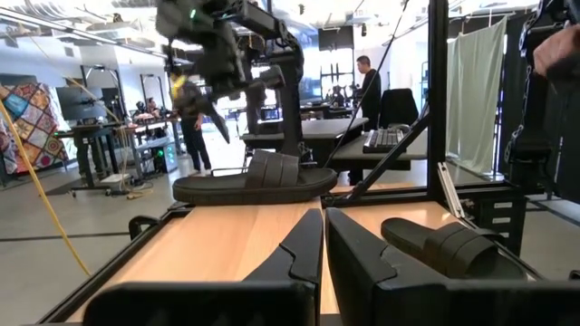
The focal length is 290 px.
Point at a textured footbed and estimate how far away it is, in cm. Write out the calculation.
Position in the image: (212, 190)
Opposite edges: (173, 194), (336, 183)
Size in the image = sqrt((336 - 173)**2 + (194 - 183)**2) = 163 px
Real size ~ 27.0 cm
Depth = focal length * real size / size in the image = 290 * 27.0 / 163 = 48.0 cm
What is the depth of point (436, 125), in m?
0.744
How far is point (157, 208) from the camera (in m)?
3.249
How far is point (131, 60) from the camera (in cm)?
474.3
